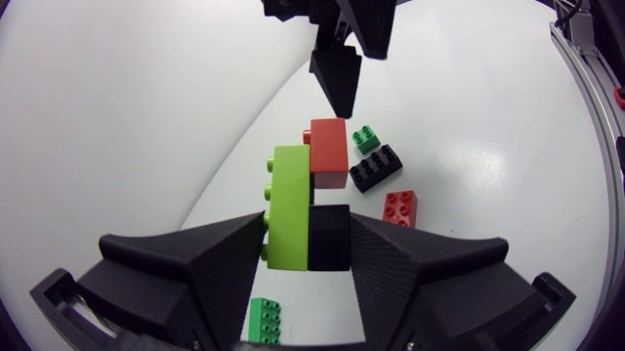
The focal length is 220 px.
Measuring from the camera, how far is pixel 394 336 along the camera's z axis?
1.68 inches

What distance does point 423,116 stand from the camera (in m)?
0.281

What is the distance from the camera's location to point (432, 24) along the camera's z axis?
1.404 feet

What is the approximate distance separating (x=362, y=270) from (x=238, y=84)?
779 millimetres

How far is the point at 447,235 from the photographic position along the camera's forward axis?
0.168 m

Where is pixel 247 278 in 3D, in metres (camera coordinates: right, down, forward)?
(-0.022, 0.049, 0.080)

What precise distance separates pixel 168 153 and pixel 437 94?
2.319ft

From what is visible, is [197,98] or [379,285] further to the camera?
[197,98]

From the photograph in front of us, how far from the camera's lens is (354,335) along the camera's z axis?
0.157m

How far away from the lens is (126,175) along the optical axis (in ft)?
1.695

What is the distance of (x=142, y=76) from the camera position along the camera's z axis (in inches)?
20.76

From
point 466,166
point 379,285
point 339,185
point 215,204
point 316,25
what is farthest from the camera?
point 316,25

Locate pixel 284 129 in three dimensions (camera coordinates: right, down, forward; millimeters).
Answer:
(-44, -74, 552)

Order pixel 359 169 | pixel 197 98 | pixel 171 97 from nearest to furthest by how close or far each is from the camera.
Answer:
pixel 359 169 < pixel 171 97 < pixel 197 98

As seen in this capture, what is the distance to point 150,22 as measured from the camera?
1.678 ft

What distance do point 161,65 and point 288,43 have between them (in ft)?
1.763

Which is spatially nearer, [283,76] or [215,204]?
[215,204]

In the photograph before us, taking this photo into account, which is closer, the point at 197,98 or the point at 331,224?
the point at 331,224

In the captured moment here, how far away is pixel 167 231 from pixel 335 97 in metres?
0.692

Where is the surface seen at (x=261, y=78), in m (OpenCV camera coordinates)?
(-0.156, -0.306, 0.800)

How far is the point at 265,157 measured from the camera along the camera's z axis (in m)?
0.520

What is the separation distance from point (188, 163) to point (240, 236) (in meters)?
0.670

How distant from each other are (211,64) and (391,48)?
1.883 feet
